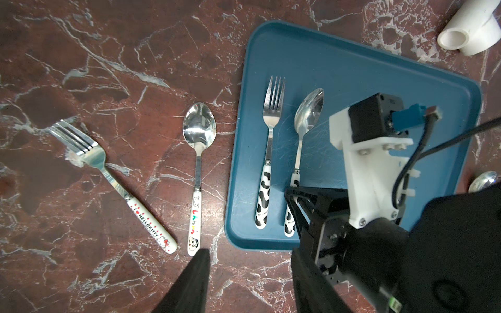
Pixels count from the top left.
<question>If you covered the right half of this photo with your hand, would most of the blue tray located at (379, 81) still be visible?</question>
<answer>no</answer>
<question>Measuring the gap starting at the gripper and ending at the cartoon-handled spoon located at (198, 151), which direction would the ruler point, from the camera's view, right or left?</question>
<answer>left</answer>
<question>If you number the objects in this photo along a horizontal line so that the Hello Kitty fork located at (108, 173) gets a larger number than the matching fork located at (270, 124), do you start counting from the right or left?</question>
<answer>right</answer>
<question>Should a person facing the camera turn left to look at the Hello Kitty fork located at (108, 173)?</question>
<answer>no</answer>
